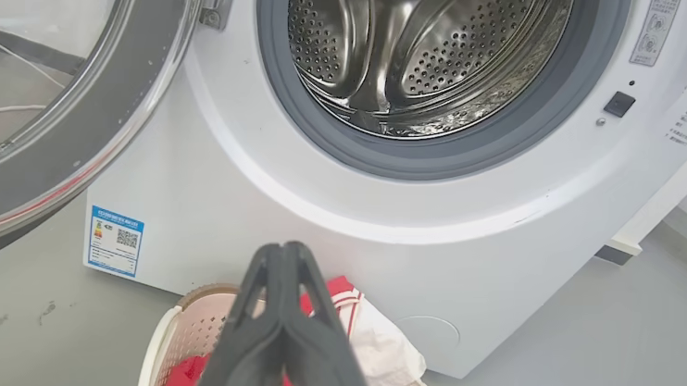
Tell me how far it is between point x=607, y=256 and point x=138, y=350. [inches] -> approximately 50.5 in
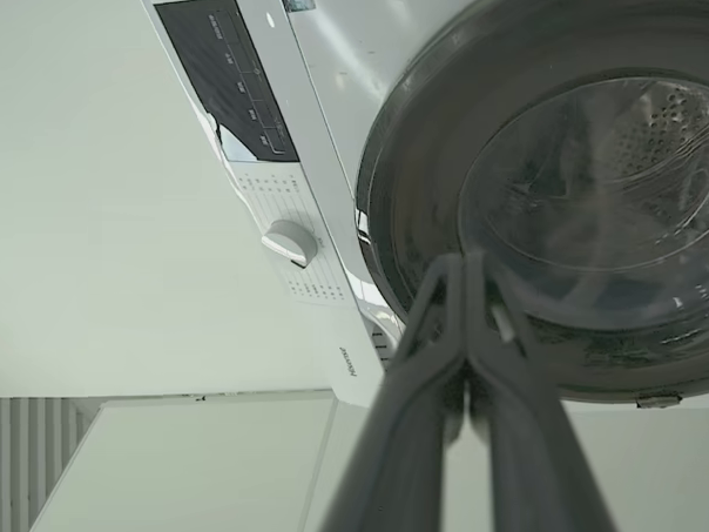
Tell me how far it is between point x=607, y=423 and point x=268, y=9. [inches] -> approximately 53.5 in
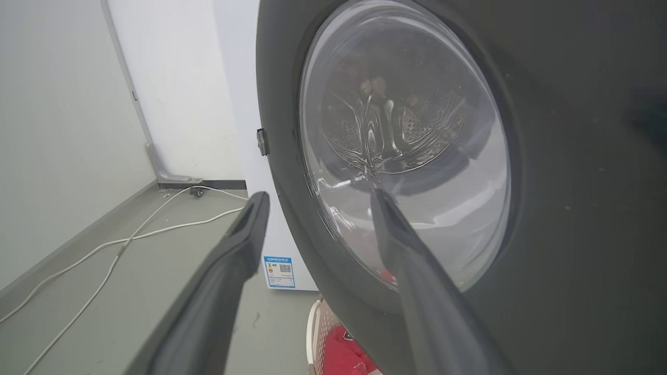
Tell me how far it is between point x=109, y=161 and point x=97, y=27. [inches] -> approximately 19.4 in
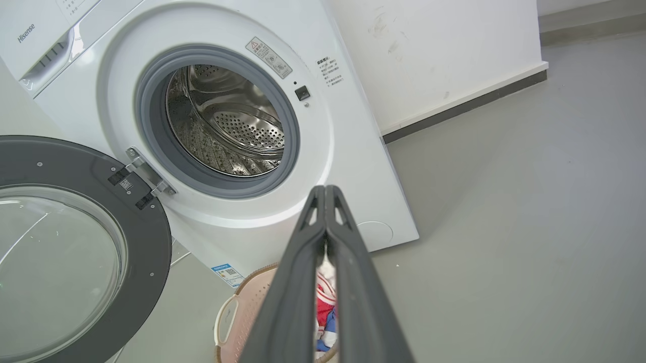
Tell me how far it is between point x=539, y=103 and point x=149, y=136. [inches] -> approximately 47.9 in
